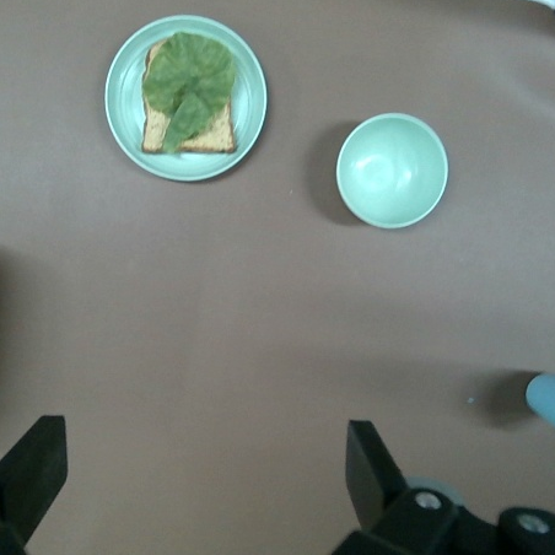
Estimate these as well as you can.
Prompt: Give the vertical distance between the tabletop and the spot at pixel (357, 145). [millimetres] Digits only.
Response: 22

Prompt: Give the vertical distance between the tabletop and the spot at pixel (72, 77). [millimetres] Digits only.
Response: 0

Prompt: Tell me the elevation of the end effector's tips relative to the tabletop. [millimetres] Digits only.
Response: 463

